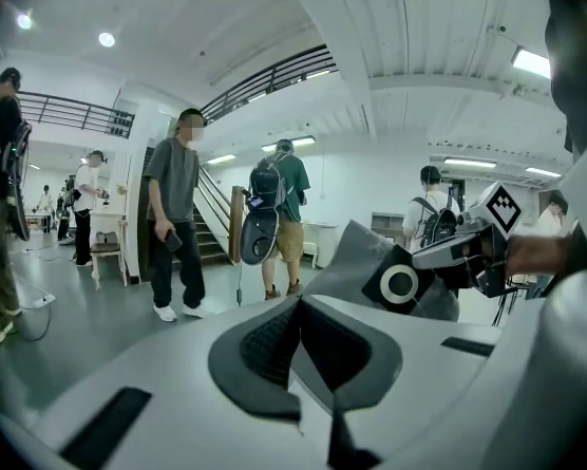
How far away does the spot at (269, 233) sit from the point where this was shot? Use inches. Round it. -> 45 in
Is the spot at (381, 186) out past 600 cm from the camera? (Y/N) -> N
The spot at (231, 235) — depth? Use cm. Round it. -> 246 cm
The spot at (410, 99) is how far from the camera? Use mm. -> 1403 mm
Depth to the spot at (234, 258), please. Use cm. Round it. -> 249 cm
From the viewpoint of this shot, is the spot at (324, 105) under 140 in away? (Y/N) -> Y
